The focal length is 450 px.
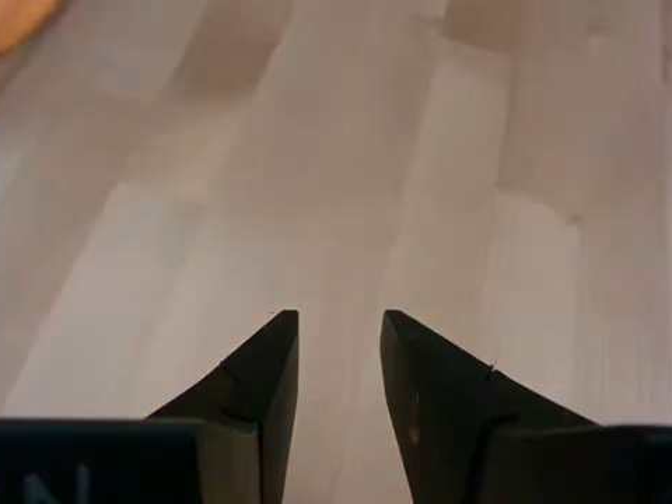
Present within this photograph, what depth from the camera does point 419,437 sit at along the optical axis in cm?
8.3

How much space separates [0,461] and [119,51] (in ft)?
0.889

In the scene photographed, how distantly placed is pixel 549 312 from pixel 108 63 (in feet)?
0.878

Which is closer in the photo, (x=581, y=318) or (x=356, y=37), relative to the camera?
(x=581, y=318)

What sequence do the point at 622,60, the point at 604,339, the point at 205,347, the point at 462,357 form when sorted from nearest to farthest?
the point at 462,357
the point at 205,347
the point at 604,339
the point at 622,60

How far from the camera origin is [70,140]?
22.3 centimetres

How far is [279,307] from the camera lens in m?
0.206

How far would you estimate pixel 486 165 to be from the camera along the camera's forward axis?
0.831ft

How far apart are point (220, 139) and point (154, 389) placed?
129mm

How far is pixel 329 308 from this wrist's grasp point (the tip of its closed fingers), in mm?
99

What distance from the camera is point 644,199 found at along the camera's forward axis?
25.9 centimetres

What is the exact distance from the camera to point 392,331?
0.311 ft

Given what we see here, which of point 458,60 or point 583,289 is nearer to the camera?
point 583,289

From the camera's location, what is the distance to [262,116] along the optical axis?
245 millimetres

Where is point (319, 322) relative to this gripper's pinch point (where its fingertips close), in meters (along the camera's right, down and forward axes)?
(-0.009, 0.012, 0.096)

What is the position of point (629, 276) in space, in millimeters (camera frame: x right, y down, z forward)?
(147, 12, 238)

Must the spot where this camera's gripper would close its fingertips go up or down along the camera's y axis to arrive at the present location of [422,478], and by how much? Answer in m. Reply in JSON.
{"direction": "down", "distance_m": 0.021}

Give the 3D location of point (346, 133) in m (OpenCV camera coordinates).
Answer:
(0.005, -0.064, 0.249)

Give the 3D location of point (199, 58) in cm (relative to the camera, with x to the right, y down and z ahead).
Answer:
(-7.9, -11.2, 25.5)

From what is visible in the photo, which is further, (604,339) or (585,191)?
(585,191)

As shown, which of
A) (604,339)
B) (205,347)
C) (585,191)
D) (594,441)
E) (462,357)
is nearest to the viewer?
(594,441)

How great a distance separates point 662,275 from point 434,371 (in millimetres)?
224

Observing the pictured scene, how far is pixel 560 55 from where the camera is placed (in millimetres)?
295

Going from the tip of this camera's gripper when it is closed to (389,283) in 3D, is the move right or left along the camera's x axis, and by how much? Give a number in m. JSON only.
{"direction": "right", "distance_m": 0.024}

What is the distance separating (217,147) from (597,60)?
0.244m

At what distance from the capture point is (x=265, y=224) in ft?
0.725

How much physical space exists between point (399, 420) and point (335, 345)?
11.1cm
